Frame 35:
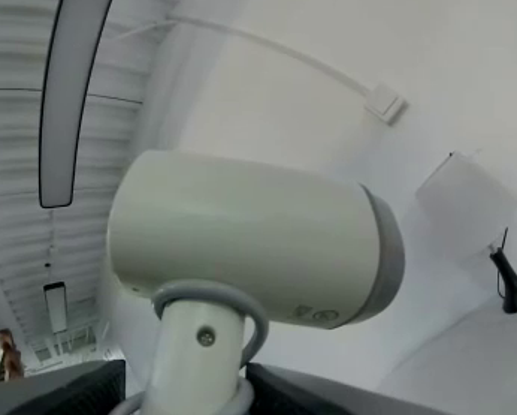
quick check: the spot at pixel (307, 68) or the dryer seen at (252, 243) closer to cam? The dryer seen at (252, 243)
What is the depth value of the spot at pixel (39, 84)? 835 mm
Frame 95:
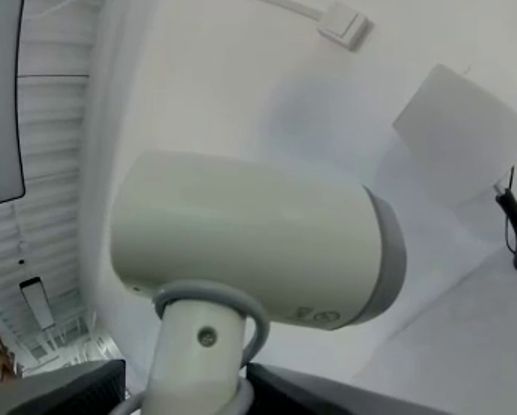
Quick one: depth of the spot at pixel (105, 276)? 1684 mm
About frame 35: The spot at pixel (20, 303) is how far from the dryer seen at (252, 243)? 3286 mm
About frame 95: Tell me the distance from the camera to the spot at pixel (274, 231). 77 mm
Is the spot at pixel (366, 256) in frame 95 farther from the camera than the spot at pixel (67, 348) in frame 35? No
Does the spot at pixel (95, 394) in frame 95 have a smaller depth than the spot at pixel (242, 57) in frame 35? Yes
